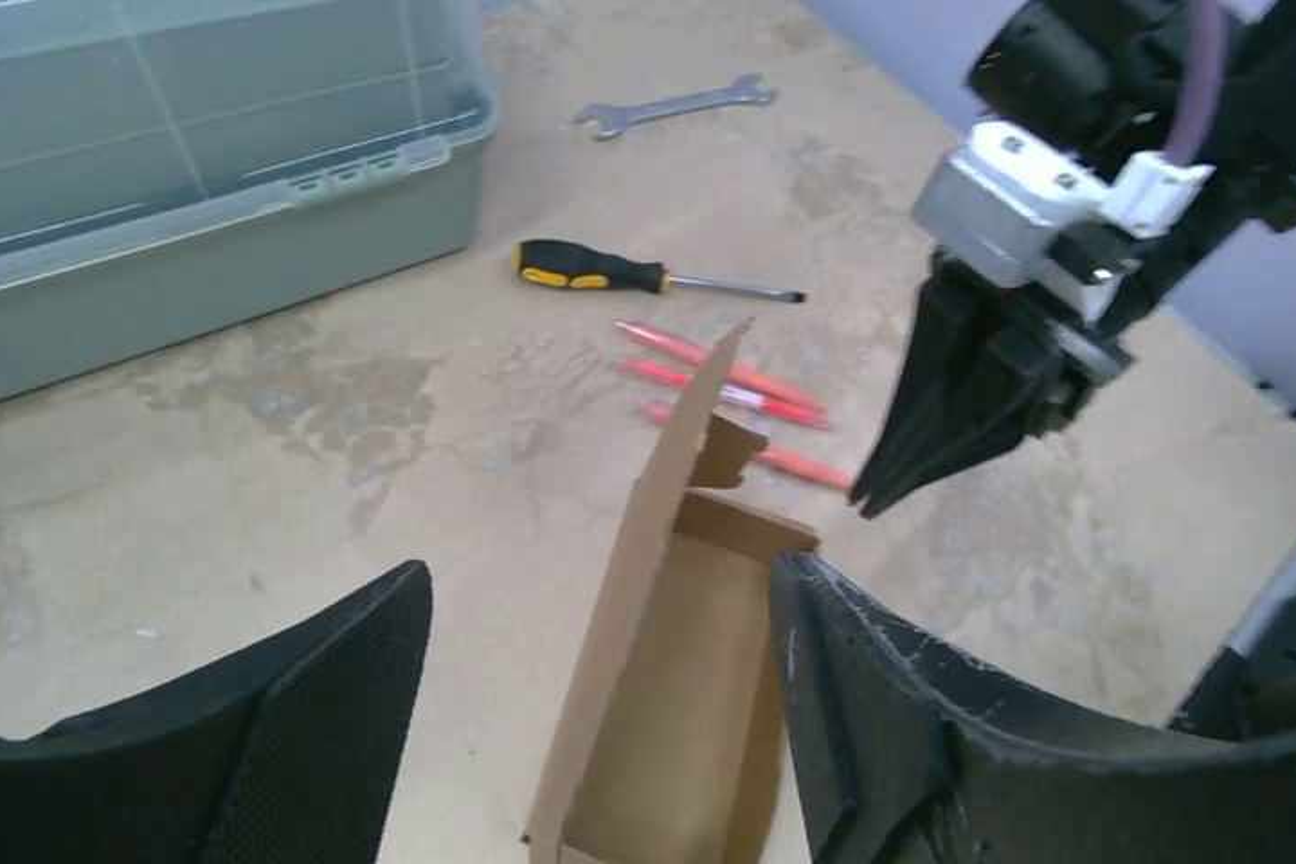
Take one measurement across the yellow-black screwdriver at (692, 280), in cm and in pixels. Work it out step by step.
Physical size ~ 19.9 cm
Opposite edges: (513, 258), (802, 294)
Size in pixels = sqrt((802 - 513)**2 + (294 - 258)**2) = 291 px
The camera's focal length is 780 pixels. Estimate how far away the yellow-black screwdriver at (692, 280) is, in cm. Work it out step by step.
Depth = focal length * physical size / size in pixels = 780 * 19.9 / 291 = 53.3 cm
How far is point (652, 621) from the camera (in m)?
0.420
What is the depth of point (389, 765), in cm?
12.4
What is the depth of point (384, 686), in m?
0.121
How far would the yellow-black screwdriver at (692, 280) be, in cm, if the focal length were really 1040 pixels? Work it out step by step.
Depth = focal length * physical size / size in pixels = 1040 * 19.9 / 291 = 71.1 cm
